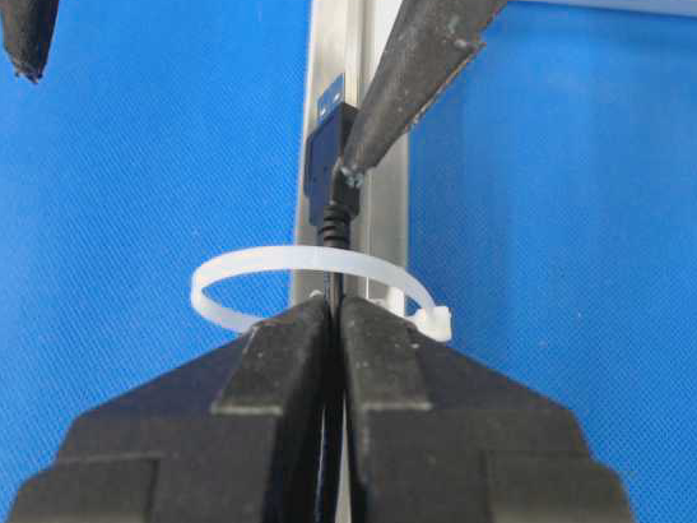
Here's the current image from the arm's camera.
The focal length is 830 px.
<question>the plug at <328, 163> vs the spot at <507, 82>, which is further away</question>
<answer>spot at <507, 82></answer>
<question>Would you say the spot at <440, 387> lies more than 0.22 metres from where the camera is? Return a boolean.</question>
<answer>false</answer>
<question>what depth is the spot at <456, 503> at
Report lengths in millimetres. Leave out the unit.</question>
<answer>78</answer>
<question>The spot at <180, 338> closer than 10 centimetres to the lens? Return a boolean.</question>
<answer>false</answer>
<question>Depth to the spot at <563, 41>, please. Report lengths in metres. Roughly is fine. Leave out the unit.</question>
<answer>0.29</answer>
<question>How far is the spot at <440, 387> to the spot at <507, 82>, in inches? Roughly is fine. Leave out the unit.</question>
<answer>8</answer>
